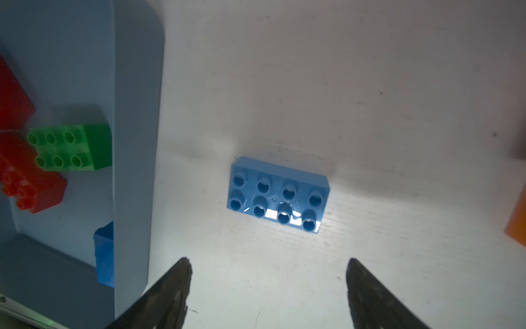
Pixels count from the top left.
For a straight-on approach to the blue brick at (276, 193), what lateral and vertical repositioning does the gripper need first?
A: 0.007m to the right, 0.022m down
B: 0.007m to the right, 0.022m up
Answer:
B
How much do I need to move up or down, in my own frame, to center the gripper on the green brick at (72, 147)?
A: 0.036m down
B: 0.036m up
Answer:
B
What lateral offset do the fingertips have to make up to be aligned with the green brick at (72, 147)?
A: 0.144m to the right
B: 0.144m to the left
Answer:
B
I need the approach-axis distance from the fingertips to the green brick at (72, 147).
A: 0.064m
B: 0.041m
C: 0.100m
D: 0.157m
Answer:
A
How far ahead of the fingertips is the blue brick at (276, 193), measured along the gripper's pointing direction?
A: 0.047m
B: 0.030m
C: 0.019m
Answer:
B
